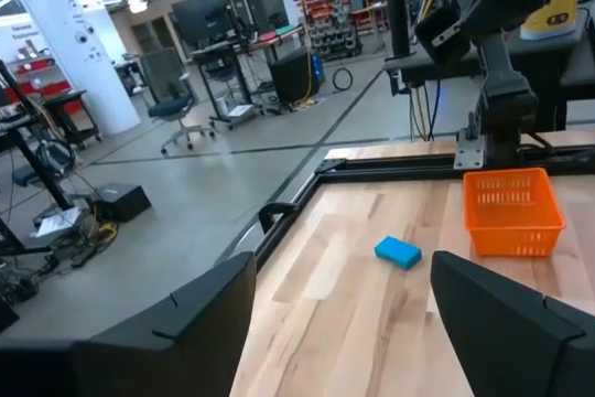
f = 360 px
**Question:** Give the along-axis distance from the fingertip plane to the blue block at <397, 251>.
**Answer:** Close to 37.0cm.

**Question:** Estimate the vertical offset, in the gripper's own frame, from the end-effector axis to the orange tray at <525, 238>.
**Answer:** The gripper should go 14.0cm down.

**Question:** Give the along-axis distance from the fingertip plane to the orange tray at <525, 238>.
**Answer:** Close to 30.8cm.

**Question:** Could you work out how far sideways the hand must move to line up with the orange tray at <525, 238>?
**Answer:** About 25.4cm right, I think.

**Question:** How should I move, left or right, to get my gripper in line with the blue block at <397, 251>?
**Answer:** The answer is right.

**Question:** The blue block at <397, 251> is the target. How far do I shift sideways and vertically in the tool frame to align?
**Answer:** Shift 11.0cm right and 19.1cm down.

